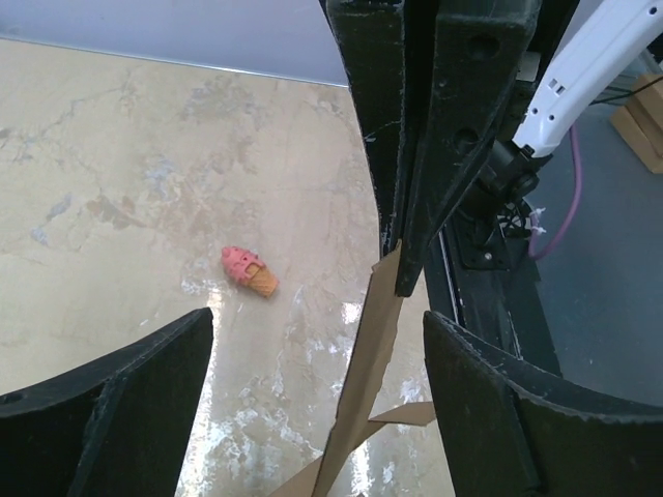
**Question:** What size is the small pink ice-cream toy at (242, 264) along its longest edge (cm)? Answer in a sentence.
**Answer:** From one end to the other, the small pink ice-cream toy at (242, 264) is roughly 6.9 cm.

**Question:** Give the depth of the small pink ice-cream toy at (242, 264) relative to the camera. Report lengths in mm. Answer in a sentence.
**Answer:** In this image, the depth of the small pink ice-cream toy at (242, 264) is roughly 435 mm.

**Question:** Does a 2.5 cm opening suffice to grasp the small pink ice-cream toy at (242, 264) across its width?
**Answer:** No

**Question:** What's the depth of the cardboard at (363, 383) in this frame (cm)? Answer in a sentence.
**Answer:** The depth of the cardboard at (363, 383) is 17.0 cm.

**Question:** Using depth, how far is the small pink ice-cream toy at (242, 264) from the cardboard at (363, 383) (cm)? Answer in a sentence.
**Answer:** The direct distance between the small pink ice-cream toy at (242, 264) and the cardboard at (363, 383) works out to 29.1 cm.

